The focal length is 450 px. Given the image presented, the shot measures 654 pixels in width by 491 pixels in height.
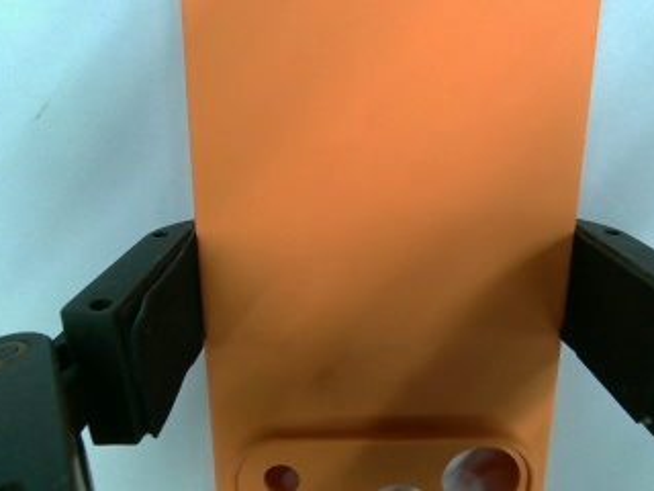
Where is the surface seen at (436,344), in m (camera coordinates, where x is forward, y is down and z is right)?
(0.086, 0.019, 0.022)

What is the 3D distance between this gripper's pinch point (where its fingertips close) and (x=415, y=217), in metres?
0.031

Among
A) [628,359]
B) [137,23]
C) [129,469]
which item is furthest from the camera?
[129,469]

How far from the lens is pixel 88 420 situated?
0.230 feet

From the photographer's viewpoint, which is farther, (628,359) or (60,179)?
(60,179)

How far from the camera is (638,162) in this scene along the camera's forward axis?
0.095m

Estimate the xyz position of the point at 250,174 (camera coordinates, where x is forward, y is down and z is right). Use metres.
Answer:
(0.080, -0.013, -0.014)

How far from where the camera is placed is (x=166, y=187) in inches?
3.95

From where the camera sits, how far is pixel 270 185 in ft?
0.264

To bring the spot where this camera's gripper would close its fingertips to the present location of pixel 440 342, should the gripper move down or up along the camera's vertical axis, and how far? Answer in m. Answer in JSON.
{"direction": "down", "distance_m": 0.017}

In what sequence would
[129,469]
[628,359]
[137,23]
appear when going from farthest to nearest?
[129,469] → [137,23] → [628,359]

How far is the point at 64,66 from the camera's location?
9.6cm

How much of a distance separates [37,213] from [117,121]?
0.028 meters

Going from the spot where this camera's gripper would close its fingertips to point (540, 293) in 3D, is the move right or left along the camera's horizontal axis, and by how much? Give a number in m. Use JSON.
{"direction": "right", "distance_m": 0.024}

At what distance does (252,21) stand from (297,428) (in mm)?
76

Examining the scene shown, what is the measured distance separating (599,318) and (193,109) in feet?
0.265

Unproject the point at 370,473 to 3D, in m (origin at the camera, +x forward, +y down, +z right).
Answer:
(0.091, 0.047, 0.009)

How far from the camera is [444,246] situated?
81mm

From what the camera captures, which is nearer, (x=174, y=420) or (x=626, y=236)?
(x=626, y=236)

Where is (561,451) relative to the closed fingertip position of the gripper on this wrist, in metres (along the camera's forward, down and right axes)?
(0.001, 0.052, 0.045)

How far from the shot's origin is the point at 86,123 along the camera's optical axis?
0.098m

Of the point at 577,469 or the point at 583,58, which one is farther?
the point at 577,469

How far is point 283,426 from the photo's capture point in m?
0.090

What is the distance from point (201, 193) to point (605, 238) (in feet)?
0.243

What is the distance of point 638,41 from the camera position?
0.090m
